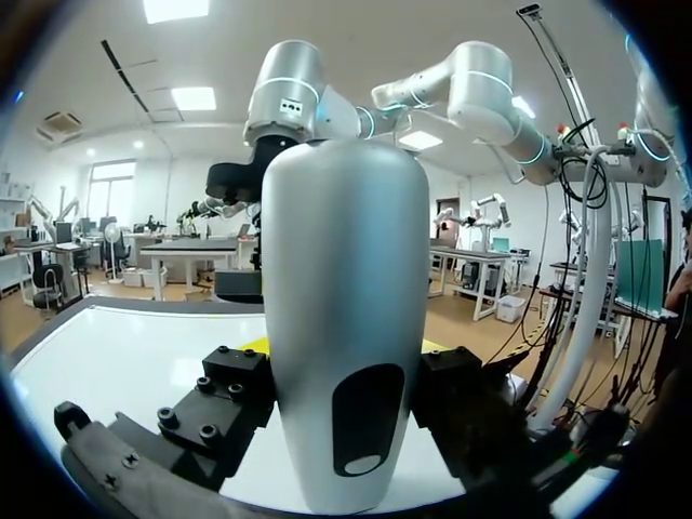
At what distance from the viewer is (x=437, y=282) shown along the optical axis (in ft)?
13.131

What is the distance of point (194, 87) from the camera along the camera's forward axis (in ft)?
5.713

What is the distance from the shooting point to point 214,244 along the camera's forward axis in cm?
145.8

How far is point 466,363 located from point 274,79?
0.340 metres

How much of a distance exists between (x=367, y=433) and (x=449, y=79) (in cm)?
51.6

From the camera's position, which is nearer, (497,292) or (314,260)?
(314,260)

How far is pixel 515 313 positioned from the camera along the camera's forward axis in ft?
6.693

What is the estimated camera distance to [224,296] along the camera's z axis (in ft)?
0.713

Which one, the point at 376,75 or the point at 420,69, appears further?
the point at 376,75

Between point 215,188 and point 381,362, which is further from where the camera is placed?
point 215,188

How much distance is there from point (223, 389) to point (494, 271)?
11.412ft

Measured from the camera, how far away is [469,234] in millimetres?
5211

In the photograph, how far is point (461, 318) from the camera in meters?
2.363

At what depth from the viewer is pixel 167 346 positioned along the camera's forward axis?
22.6cm

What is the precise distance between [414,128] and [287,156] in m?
3.810

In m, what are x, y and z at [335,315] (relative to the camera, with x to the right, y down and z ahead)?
(-0.003, 0.017, 0.061)

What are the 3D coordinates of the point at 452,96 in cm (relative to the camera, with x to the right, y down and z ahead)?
(18.9, -27.4, 30.0)

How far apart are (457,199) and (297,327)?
20.711 ft

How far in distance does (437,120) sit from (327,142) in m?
3.562

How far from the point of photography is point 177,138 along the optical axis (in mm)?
2927

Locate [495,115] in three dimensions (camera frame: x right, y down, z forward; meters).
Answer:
(0.244, -0.223, 0.260)

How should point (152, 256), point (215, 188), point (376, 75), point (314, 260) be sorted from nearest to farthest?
point (314, 260), point (215, 188), point (152, 256), point (376, 75)

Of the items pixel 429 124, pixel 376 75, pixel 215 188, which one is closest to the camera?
pixel 215 188
